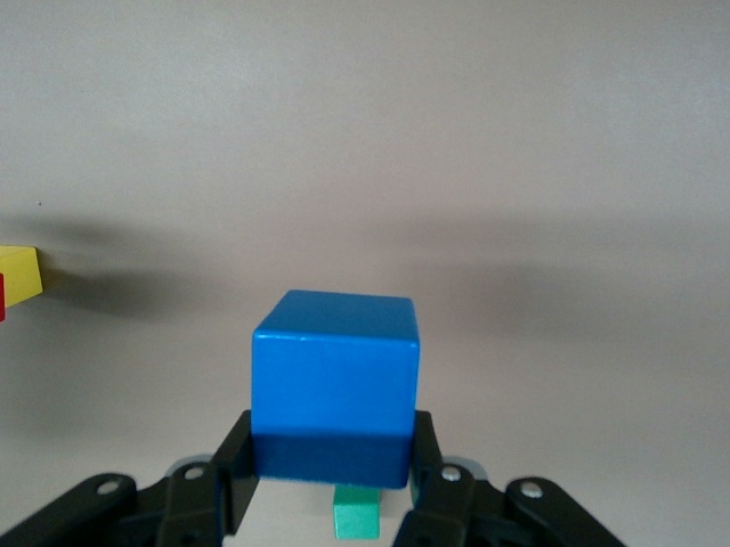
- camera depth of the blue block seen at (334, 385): 13 centimetres.
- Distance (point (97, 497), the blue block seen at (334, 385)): 6 centimetres.
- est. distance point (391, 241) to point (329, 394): 31 centimetres.
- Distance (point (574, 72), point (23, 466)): 75 centimetres.
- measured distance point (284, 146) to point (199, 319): 20 centimetres.
